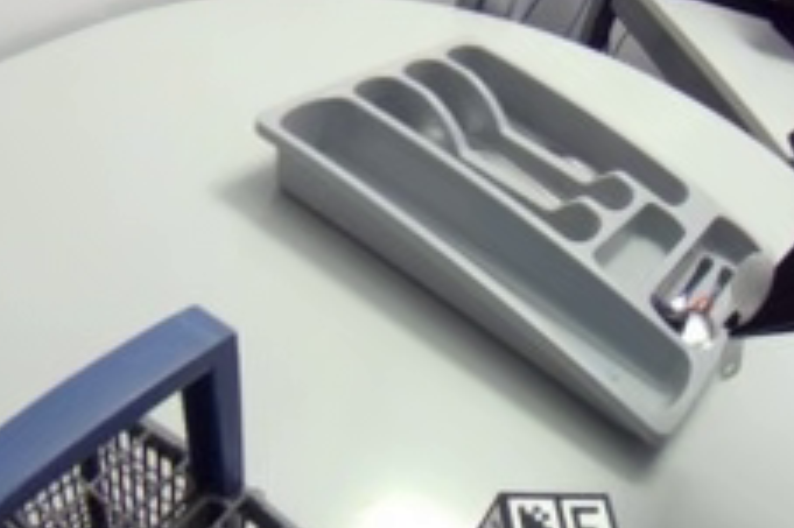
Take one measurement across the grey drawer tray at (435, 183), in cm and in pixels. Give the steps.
Physical size: about 35.8 cm
Edge pixels: (345, 87), (723, 352)
Size in pixels = sqrt((723 - 345)^2 + (352 - 87)^2) = 462 px
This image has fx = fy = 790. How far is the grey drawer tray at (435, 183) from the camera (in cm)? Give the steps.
Depth = focal length * physical size / size in pixels = 790 * 35.8 / 462 = 61.2 cm
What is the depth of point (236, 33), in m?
0.748
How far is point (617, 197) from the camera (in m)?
0.630
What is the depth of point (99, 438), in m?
0.173
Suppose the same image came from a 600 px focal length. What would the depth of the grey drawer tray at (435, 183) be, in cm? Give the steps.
Depth = focal length * physical size / size in pixels = 600 * 35.8 / 462 = 46.5 cm
